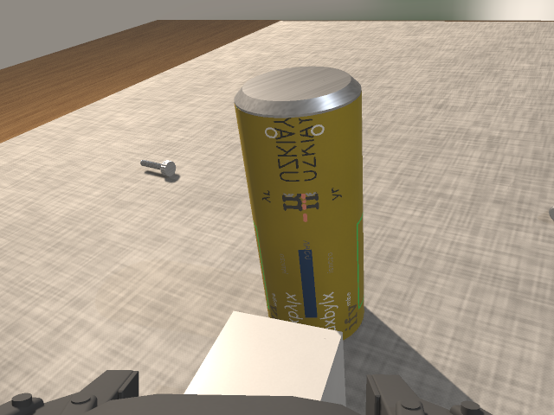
[request] How far away does the bolt at (164, 168) sit from the point where this was shot in centimetres?
[reply] Approximately 42.3cm.
[request] Tell me whether the point at (430, 333) is closer to the camera than the point at (307, 125).
[reply] No.
[request] What's the camera's distance to the can at (306, 193) in centimetres?
[reply] Approximately 19.0cm.
[request] Does the point at (295, 103) fall at a range of less than 7.3cm from the camera?
[reply] No.
[request] Do you think the point at (443, 98) or the point at (318, 333) is closer to the camera?
[reply] The point at (318, 333).
[request] what is distance between the bolt at (164, 168) and the can at (306, 193)
(in centimetres)
[reply] Approximately 26.1cm.
[request] In terms of depth, which comes first from the camera: the point at (174, 260) or the point at (164, 211)?
[reply] The point at (174, 260).
